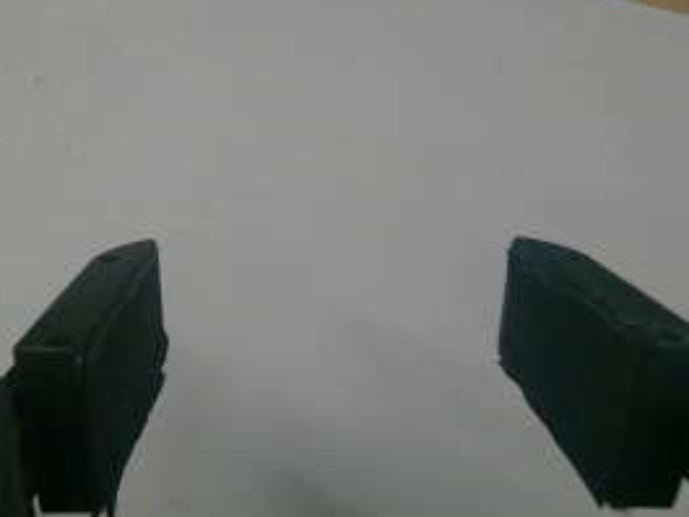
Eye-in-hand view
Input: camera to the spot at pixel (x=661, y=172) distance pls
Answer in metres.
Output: 0.252
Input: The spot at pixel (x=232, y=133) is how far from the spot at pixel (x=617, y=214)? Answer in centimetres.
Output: 15.1
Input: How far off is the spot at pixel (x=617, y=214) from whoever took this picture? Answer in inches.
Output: 8.9
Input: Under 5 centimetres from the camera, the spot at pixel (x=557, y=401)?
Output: no
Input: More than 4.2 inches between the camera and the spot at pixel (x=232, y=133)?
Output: yes
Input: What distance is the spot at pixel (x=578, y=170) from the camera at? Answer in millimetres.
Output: 243
